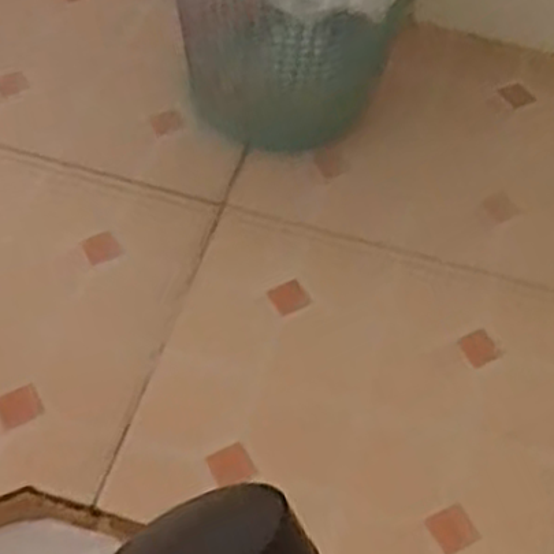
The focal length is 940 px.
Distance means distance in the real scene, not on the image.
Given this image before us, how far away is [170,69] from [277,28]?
19.6cm

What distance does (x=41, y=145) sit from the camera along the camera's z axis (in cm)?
80.3

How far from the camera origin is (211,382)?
0.68 metres

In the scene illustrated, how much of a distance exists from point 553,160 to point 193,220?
0.33 metres

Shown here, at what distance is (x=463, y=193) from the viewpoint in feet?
2.58

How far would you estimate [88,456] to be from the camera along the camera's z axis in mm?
633

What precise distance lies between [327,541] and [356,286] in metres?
0.20

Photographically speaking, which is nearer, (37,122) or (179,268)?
(179,268)

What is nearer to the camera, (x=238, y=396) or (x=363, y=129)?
(x=238, y=396)

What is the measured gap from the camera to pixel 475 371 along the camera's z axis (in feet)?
2.30

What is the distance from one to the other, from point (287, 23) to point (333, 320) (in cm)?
22.5

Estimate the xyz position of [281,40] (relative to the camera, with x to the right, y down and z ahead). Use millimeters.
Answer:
(3, -181, 712)

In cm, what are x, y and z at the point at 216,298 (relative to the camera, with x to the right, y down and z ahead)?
(-4.6, 1.6, 71.7)

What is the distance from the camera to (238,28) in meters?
0.71

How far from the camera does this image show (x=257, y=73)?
754 millimetres

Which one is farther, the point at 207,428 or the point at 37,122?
the point at 37,122

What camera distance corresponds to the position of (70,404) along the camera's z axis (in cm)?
65.5

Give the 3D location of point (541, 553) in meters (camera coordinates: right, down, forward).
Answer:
(0.168, 0.175, 0.612)

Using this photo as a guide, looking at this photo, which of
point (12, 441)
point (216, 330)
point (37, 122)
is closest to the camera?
point (12, 441)

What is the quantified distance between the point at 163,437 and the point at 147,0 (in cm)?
48.0

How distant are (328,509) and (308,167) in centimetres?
30.2

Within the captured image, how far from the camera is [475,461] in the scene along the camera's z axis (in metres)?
0.65

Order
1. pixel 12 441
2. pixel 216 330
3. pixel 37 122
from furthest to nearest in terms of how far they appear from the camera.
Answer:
pixel 37 122 → pixel 216 330 → pixel 12 441
